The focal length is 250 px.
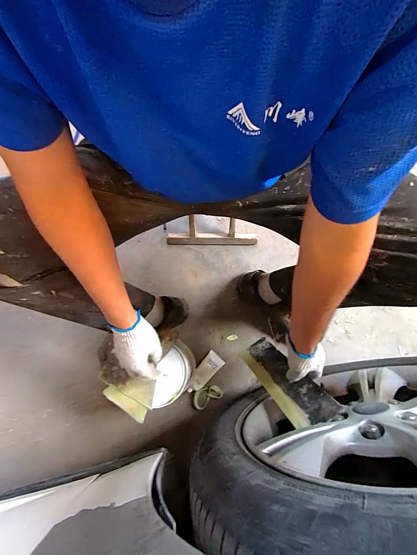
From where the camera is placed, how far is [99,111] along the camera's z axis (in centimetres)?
23.1

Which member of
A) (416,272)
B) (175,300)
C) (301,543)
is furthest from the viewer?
(175,300)

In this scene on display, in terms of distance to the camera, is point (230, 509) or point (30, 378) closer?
point (230, 509)

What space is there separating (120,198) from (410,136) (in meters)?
0.375

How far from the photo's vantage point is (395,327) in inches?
30.66

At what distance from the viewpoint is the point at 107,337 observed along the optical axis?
0.729m

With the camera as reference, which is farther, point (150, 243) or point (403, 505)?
point (150, 243)

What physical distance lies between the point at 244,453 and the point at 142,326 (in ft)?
0.820

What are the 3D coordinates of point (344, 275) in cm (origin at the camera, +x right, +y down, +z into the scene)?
(17.4, -0.3, 32.7)

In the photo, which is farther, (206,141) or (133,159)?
(133,159)

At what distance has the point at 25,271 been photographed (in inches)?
15.57

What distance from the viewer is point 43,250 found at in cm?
40.3

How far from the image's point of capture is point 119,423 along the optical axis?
0.711 meters

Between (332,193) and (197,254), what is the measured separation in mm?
584

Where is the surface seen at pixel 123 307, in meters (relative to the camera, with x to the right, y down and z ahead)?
(-0.140, 0.050, 0.416)

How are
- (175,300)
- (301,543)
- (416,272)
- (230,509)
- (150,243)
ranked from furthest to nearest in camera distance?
(150,243) → (175,300) → (416,272) → (230,509) → (301,543)

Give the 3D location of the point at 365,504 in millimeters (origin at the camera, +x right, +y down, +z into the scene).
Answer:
(139, 201, 226)

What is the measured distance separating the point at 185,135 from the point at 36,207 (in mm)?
211

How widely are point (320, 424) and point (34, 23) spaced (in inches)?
23.68

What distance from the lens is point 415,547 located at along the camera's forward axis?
0.598ft

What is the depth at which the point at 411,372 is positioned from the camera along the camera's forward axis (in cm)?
56.2

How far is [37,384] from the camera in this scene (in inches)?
28.91

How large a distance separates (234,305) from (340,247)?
1.611ft
